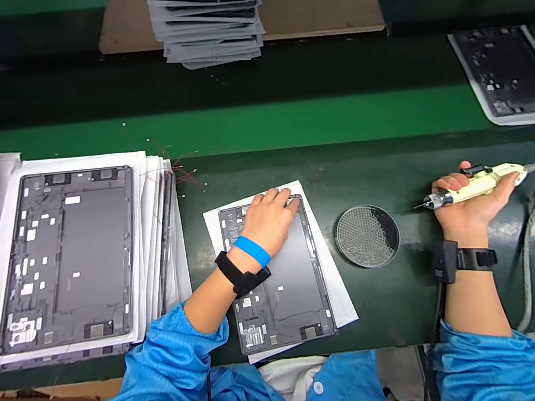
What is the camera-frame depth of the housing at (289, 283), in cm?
43.1
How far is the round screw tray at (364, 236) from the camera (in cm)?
44.6
